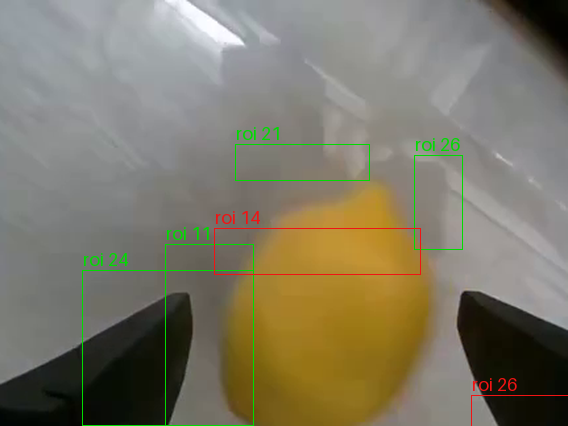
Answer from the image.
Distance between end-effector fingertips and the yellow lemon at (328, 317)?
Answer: About 0.003 m
